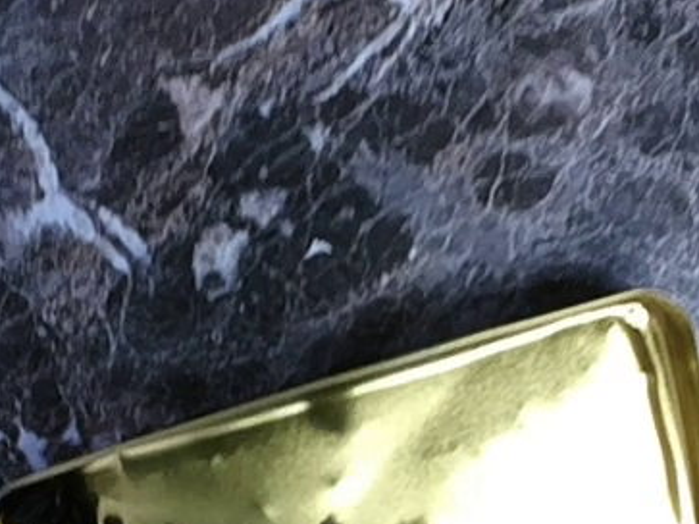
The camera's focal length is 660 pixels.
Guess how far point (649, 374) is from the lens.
15.1 cm
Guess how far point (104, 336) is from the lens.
14.6 cm
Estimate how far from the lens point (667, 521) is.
15.1 cm
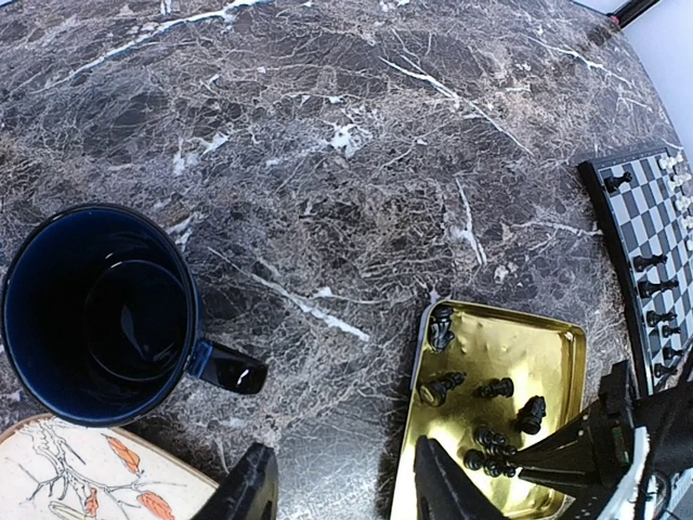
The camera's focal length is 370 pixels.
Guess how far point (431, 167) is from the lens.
27.7 cm
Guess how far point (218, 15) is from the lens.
25.3 cm
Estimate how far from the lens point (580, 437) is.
17.8 cm
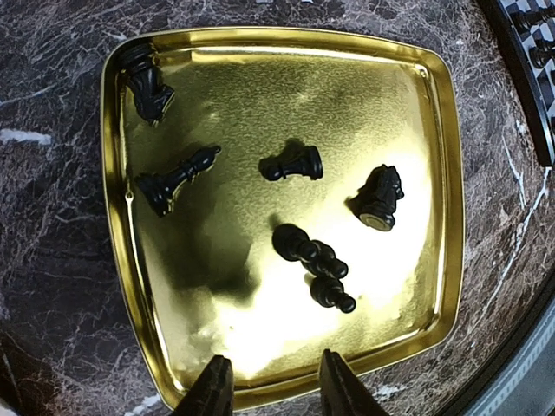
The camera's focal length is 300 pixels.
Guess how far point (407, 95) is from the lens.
14.4 cm
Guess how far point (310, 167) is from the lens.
12.5 cm
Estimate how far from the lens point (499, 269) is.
18.6 cm
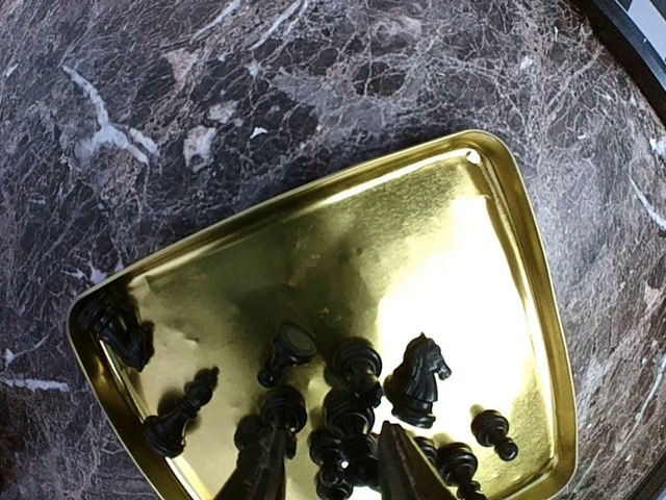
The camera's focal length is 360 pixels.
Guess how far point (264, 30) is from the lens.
11.7 cm
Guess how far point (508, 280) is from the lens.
12.5 cm
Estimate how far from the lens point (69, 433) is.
12.8 cm
